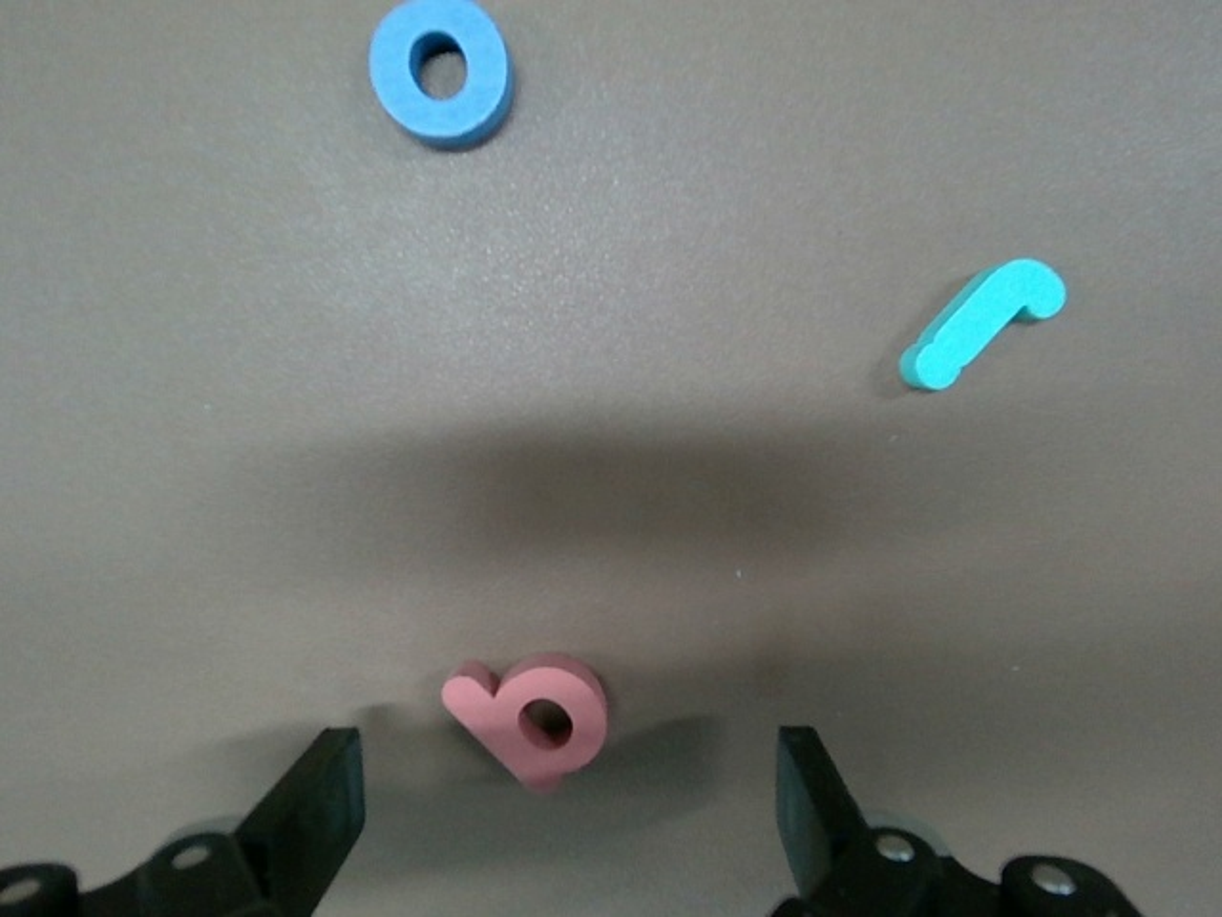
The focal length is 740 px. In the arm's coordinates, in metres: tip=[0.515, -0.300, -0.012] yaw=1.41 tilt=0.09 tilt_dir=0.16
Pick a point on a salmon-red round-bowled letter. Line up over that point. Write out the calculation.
Salmon-red round-bowled letter: at (529, 719)
Going straight down, the gripper lands at: (570, 746)
Offset right in the picture ≈ -0.009 m
Offset up in the picture ≈ 0.010 m
Picture right, in the arm's axes = (cos(yaw), sin(yaw)) = (cos(1.41), sin(1.41)) = (0.160, 0.987)
Picture up, in the arm's axes = (-sin(yaw), cos(yaw)) = (-0.987, 0.160)
Move = offset right × picture right + offset up × picture up = -0.009 × (0.160, 0.987) + 0.010 × (-0.987, 0.160) = (-0.011, -0.007) m
Target = tip + move = (0.515, -0.300) + (-0.011, -0.007) = (0.504, -0.307) m
Length of the move = √((-0.011)² + (-0.007)²) = 0.013 m
Lined up to begin with (within 0.02 m)? 0.013 < 0.02, so yes
